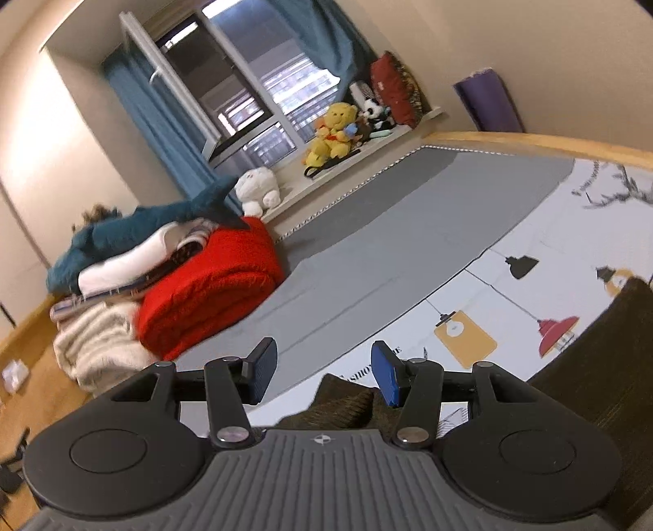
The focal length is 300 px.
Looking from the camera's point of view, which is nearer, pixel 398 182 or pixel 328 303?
pixel 328 303

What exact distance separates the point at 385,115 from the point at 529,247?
1244 mm

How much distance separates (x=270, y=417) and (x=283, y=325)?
0.990 feet

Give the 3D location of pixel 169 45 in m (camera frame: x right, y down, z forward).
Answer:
(-1.273, -1.926, 1.757)

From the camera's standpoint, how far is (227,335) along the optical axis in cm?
98.1

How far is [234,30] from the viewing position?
5.867ft

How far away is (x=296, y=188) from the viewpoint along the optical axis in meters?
1.576

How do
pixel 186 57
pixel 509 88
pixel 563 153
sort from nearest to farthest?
pixel 563 153 → pixel 509 88 → pixel 186 57

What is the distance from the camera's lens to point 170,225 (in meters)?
1.050

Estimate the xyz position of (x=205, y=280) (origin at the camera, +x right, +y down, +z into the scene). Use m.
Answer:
(-0.373, 0.012, 0.933)

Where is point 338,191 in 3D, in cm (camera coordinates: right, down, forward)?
(8.1, -41.0, 144.1)

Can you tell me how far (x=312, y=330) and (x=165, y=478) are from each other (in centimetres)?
67.5

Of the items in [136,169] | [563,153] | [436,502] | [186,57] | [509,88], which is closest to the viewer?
[436,502]

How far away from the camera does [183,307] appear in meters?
0.962

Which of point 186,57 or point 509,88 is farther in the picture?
point 186,57

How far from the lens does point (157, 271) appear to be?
1045mm

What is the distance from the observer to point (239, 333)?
93.5 cm

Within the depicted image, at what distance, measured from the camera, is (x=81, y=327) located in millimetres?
1010

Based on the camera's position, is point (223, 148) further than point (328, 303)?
Yes

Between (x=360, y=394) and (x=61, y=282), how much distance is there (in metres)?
1.507

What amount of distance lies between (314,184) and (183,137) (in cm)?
111.2

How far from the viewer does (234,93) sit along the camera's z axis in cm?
204.0

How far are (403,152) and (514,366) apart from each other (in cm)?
128.0
